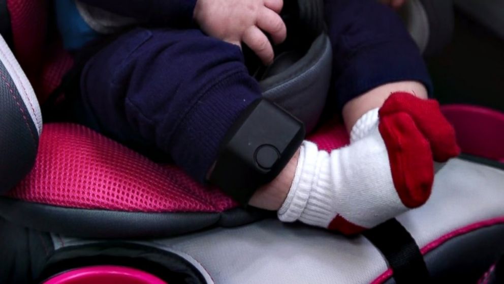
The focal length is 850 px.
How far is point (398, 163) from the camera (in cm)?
52.5
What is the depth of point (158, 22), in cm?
58.1
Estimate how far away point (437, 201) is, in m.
0.601
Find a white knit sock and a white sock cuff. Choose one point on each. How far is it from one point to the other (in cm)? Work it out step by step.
White knit sock: pixel (345, 182), depth ≈ 54.5 cm
White sock cuff: pixel (301, 184), depth ≈ 55.1 cm
Gap in the image plane ≈ 2.8 cm
Depth gap = 55.1 − 54.5 = 0.6 cm
Total distance = √(gap in the image plane² + depth gap²) = √(2.8² + 0.6²) = 2.9 cm
